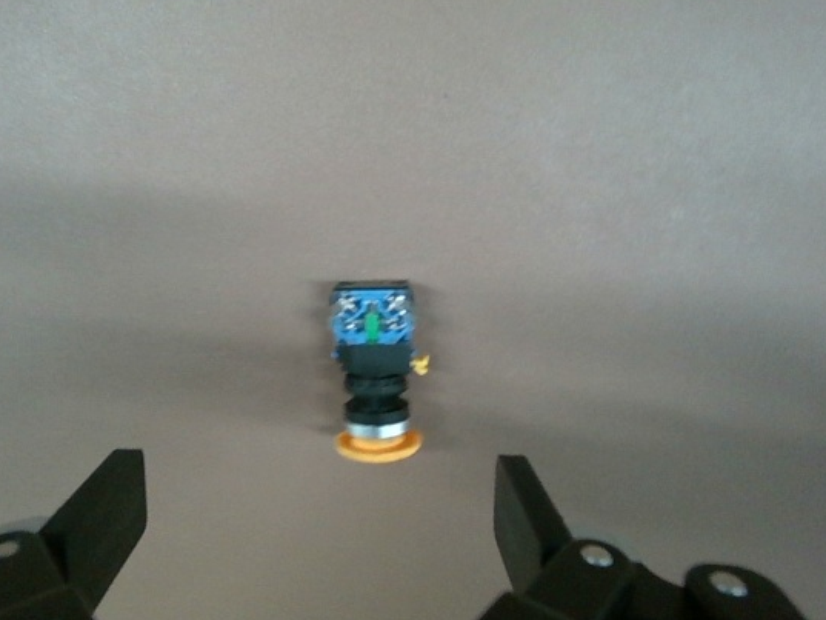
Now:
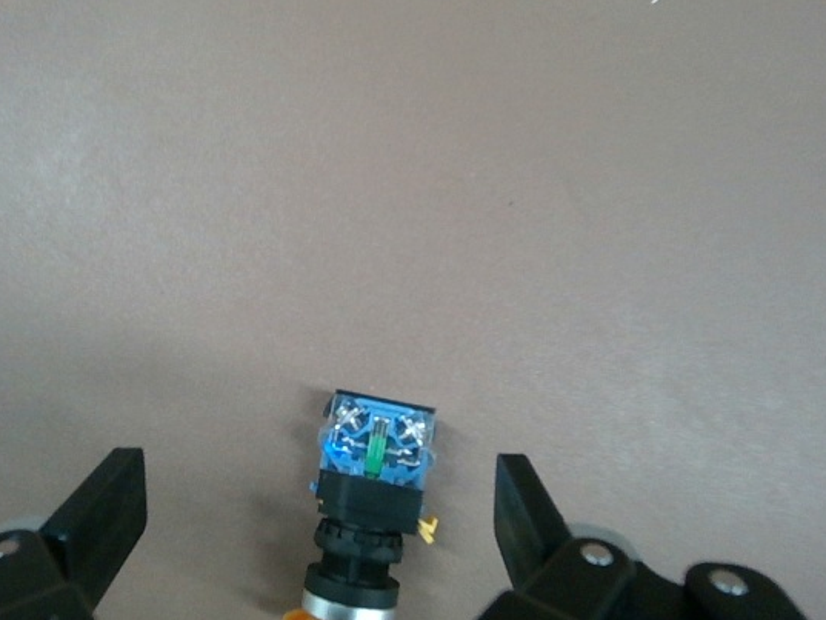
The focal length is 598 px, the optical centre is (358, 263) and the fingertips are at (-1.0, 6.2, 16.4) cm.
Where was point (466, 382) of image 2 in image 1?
[433, 251]
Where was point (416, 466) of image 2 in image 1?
[403, 328]
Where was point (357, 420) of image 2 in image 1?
[354, 306]
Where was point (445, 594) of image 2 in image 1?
[444, 399]
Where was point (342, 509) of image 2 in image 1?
[357, 367]
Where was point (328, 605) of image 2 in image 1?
[362, 428]
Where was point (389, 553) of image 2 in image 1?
[397, 387]
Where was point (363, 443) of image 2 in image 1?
[362, 320]
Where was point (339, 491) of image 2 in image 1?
[352, 357]
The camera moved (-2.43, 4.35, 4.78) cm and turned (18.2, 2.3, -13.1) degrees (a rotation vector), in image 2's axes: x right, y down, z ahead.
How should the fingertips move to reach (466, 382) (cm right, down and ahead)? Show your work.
In image 1: (433, 251)
Lens distortion: small
Corrected for the turn = (433, 251) rotated by (-18.2, -2.3, 13.1) degrees = (390, 460)
Shift in y = 460 - 382 = 78 px
Pixels from centre = 460 - 263 = 197 px
Depth = (focal length * move down - pixels from centre * move ahead) / shift = (598 * 4.35 - 197 * 4.78) / 78 = (2601.3 - 941.66) / 78 = 1659.64 / 78 = 21.3 cm
Right of the camera = (x - centre x) * depth / focal length = (466 - 358) * 21.3 / 598 = 3.8 cm
Down from the camera = (y - centre y) * depth / focal length = (382 - 263) * 21.3 / 598 = 4.2 cm
Offset = (right, down, depth) - fingertips = (3.8, 4.2, 21.3) - (-1.0, 6.2, 16.4) = (4.8, -2.0, 4.9) cm
If I closed now, would that point be between the fingertips? no
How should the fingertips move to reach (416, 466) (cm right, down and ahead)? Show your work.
In image 1: (403, 328)
Lens distortion: small
Corrected for the turn = (403, 328) rotated by (-18.2, -2.3, 13.1) degrees = (342, 539)
Shift in x = 342 - 416 = -74 px
Pixels from centre = 342 - 358 = -16 px
Depth = (focal length * move right - pixels from centre * move ahead) / shift = (598 * (-2.43) - (-16) * 4.78) / (-74) = (-1453.14 - (-76.48)) / (-74) = -1376.66 / (-74) = 18.6 cm
Right of the camera = (x - centre x) * depth / focal length = (416 - 358) * 18.6 / 598 = 1.8 cm
Down from the camera = (y - centre y) * depth / focal length = (466 - 263) * 18.6 / 598 = 6.3 cm
Offset = (right, down, depth) - fingertips = (1.8, 6.3, 18.6) - (-1.0, 6.2, 16.4) = (2.8, 0.1, 2.2) cm
If I closed now, would that point be between the fingertips? no
